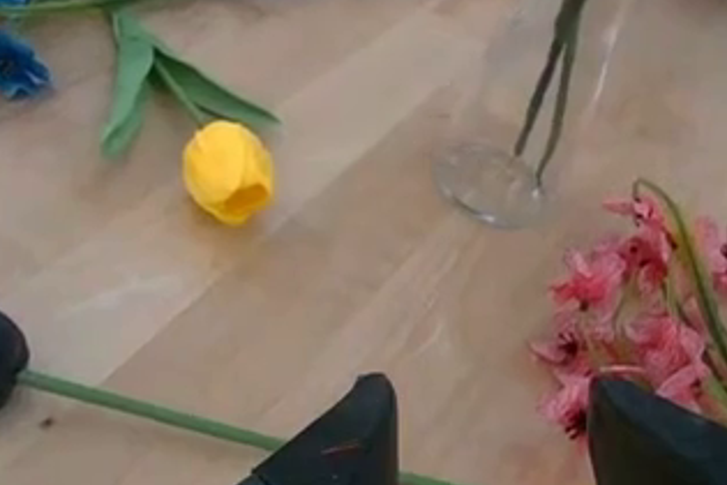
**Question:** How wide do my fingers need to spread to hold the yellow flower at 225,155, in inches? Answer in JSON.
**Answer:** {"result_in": 1.5}

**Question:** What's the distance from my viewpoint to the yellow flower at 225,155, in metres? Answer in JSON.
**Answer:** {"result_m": 0.274}

